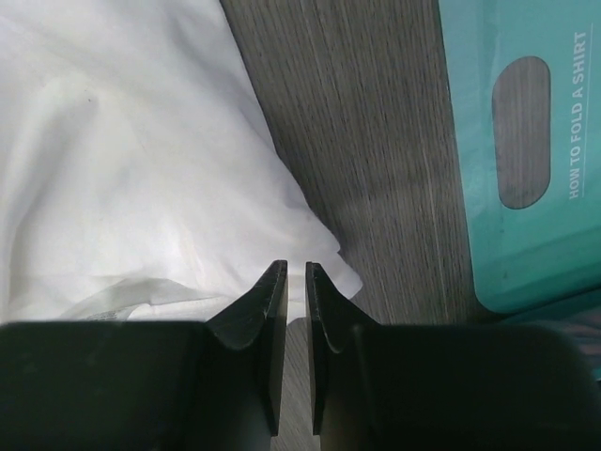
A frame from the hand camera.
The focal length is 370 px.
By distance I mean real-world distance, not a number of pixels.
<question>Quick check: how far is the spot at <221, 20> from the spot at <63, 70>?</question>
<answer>6.9 cm</answer>
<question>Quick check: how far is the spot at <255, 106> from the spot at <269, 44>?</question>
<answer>2.7 cm</answer>
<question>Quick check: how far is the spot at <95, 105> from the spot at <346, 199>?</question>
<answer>12.7 cm</answer>
